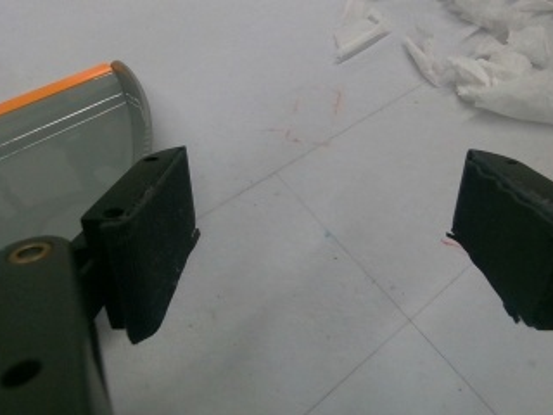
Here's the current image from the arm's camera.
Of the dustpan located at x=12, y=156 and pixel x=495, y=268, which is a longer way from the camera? The dustpan located at x=12, y=156
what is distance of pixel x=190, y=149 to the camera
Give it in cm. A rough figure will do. 20 cm
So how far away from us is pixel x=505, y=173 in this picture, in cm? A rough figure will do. 9 cm
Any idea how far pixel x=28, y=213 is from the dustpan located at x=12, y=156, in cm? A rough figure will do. 4 cm
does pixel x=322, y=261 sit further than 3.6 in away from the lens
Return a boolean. True
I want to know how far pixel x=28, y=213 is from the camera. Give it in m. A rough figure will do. 0.18 m
